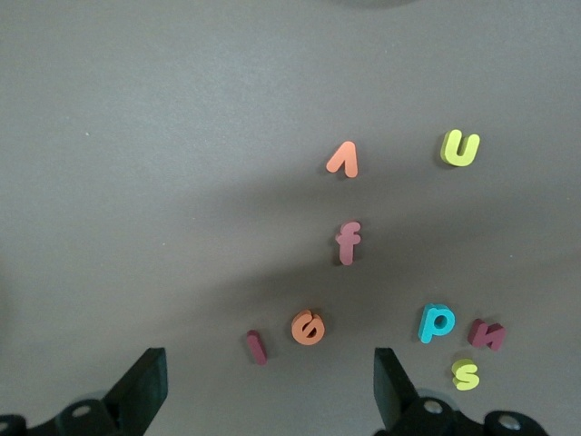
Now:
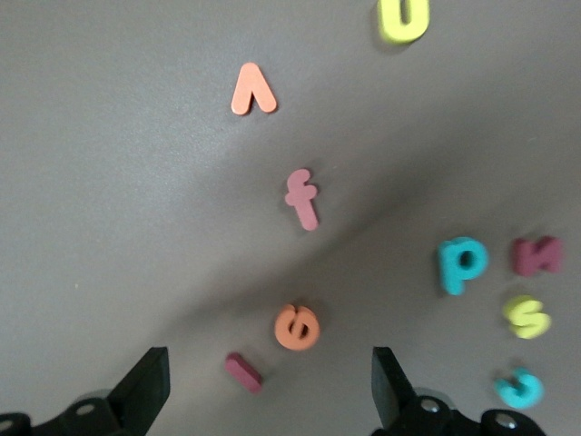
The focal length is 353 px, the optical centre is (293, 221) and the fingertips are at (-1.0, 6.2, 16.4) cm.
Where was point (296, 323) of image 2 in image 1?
[309, 325]
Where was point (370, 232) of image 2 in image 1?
[383, 280]
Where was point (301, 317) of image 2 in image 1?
[314, 322]
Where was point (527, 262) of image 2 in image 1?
[479, 337]
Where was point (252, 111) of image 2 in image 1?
[338, 172]
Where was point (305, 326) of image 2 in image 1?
[314, 329]
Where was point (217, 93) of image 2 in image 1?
[320, 151]
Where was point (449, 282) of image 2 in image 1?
[423, 332]
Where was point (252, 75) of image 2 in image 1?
[349, 150]
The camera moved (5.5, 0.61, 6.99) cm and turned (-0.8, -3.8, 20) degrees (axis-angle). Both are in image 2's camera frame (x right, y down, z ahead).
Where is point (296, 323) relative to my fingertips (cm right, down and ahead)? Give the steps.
Same point in image 1: (309, 325)
Lens distortion: small
Corrected for the turn = (309, 325) rotated by (0.8, 3.8, -20) degrees = (366, 305)
Disparity in x = 366 − 296 = 70 px
Pixels from centre = 366 − 293 = 73 px
Depth = (focal length × move right − pixels from centre × move ahead) ÷ disparity = (353 × 5.5 − 73 × 6.99) ÷ 70 = (1941.5 − 510.27) ÷ 70 = 1431.23 ÷ 70 = 20.4 cm
Right of the camera = (x − centre x) × depth ÷ focal length = (296 − 293) × 20.4 ÷ 353 = 0.2 cm
Down from the camera = (y − centre y) × depth ÷ focal length = (323 − 221) × 20.4 ÷ 353 = 5.9 cm
Offset = (right, down, depth) − fingertips = (0.2, 5.9, 20.4) − (-1.0, 6.2, 16.4) = (1.2, -0.3, 4.0) cm
Between the fingers? no
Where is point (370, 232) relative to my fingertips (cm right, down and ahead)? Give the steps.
Same point in image 1: (383, 280)
Lens distortion: small
Corrected for the turn = (383, 280) rotated by (0.8, 3.8, -20) degrees = (422, 237)
Disparity in x = 422 − 370 = 52 px
Pixels from centre = 422 − 293 = 129 px
Depth = (focal length × move right − pixels from centre × move ahead) ÷ disparity = (353 × 5.5 − 129 × 6.99) ÷ 52 = (1941.5 − 901.71) ÷ 52 = 1039.79 ÷ 52 = 20.0 cm
Right of the camera = (x − centre x) × depth ÷ focal length = (370 − 293) × 20.0 ÷ 353 = 4.4 cm
Down from the camera = (y − centre y) × depth ÷ focal length = (232 − 221) × 20.0 ÷ 353 = 0.6 cm
Offset = (right, down, depth) − fingertips = (4.4, 0.6, 20.0) − (-1.0, 6.2, 16.4) = (5.4, -5.6, 3.6) cm
Between the fingers? no
